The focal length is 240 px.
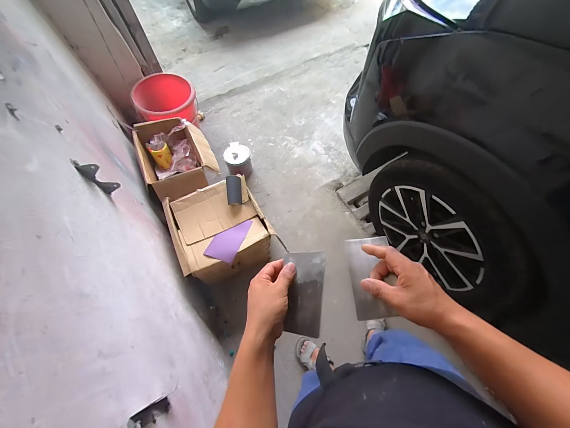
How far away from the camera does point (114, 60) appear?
130.4 cm

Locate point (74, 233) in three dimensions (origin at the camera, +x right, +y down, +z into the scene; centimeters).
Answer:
(-47.7, 4.4, 55.1)

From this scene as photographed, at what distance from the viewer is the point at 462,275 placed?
0.980 meters

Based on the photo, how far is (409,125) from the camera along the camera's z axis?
0.812 metres

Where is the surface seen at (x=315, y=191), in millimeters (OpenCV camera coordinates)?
(199, -146, 1598)

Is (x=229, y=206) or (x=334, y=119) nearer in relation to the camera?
(x=229, y=206)

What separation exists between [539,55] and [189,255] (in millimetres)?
1241

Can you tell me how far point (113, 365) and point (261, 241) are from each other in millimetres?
680

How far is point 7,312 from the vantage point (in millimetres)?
339

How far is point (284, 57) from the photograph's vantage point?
2.258 metres

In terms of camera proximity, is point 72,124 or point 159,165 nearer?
point 72,124

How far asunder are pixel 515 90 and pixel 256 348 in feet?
2.825

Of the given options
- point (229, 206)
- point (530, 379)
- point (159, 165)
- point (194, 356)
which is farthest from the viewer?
point (159, 165)

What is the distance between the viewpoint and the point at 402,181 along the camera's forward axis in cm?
102.2

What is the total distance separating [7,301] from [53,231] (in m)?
0.182

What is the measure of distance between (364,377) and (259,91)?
215.6cm

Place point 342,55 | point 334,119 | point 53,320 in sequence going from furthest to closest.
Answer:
1. point 342,55
2. point 334,119
3. point 53,320

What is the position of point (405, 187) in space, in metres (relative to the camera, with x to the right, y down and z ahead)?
(0.512, -0.114, 1.029)

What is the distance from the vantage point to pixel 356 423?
24.5 centimetres

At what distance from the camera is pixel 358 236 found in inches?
56.86

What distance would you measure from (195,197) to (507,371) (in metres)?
1.181

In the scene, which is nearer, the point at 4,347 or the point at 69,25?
the point at 4,347

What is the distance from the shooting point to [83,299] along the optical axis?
0.475m
